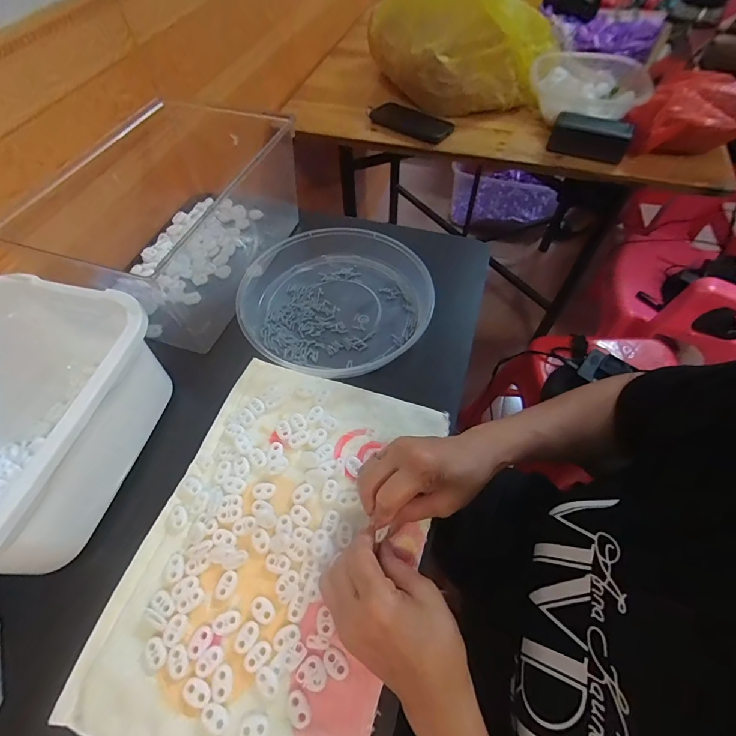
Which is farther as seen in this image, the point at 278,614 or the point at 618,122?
the point at 618,122

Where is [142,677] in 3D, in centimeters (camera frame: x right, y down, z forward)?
(-17.4, 23.8, 29.6)

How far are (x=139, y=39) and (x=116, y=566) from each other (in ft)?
2.108

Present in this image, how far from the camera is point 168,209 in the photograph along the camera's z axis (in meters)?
0.621

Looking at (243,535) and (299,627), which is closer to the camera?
(299,627)

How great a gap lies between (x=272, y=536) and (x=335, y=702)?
13.0cm

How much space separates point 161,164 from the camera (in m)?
0.583

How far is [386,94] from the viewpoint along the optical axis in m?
0.865

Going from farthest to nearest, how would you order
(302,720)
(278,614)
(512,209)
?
(512,209) → (278,614) → (302,720)

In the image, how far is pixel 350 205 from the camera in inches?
46.20

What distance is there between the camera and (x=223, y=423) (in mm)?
415

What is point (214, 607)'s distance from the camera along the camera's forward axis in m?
0.320

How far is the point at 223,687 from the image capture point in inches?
11.46

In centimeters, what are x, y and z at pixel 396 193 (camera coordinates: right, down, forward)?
(12.1, -74.0, 162.4)

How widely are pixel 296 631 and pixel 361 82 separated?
1.040m

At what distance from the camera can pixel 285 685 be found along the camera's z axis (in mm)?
293

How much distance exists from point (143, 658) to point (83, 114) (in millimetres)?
578

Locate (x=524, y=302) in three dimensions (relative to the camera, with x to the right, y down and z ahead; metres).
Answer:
(0.640, -0.268, 1.566)

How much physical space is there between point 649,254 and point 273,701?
1454mm

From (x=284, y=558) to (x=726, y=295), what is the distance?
3.641 ft

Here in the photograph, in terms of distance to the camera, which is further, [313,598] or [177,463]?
[177,463]

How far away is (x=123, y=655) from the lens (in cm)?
30.5

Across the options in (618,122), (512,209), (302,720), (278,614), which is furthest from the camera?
(512,209)
